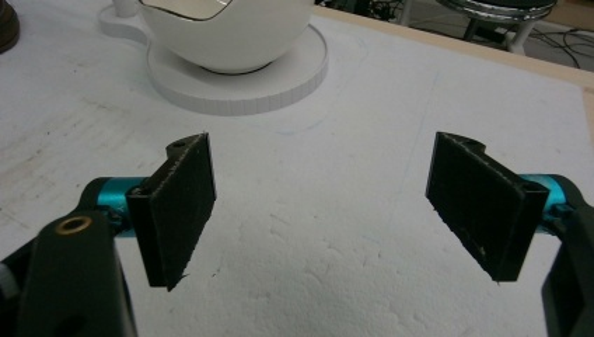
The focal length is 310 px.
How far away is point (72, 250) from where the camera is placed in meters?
0.059

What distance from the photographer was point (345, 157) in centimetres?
21.3

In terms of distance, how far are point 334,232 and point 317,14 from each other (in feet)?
0.998

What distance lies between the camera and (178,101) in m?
0.242

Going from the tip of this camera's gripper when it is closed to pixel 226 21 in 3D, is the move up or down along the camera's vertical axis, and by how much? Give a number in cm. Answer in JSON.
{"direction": "up", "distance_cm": 10.0}

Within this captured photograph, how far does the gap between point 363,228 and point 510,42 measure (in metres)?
1.894

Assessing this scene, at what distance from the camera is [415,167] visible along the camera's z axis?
8.25 inches

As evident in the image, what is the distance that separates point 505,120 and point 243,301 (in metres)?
0.244

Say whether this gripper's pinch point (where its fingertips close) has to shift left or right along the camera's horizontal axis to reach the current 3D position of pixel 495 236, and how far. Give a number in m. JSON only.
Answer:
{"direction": "right", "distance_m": 0.042}

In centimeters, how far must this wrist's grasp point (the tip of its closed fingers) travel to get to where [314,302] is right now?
7.0

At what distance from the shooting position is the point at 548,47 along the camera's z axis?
1683mm

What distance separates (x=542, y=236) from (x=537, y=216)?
141 mm

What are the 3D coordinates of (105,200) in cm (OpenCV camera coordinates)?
(-5.0, 0.8, 8.0)

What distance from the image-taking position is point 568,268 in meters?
0.064

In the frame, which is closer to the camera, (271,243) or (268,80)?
(271,243)

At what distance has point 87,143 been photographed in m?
0.214

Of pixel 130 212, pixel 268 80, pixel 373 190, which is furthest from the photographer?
pixel 268 80

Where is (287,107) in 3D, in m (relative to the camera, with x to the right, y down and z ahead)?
(-0.007, -0.049, 0.248)

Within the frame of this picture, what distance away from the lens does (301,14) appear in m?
0.223

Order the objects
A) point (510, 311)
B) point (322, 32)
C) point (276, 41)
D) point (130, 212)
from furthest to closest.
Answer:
1. point (322, 32)
2. point (276, 41)
3. point (510, 311)
4. point (130, 212)

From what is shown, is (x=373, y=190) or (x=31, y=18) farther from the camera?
(x=31, y=18)

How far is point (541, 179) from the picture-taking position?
3.22 inches

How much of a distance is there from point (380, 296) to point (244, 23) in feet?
0.594

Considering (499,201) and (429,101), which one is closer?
(499,201)

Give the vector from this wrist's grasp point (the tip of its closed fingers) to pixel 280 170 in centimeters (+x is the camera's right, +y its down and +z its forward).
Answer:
(-1.9, -0.5, 9.2)

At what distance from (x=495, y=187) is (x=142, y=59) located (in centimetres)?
31.0

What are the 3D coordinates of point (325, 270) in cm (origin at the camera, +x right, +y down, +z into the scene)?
(1.5, 5.4, 16.0)
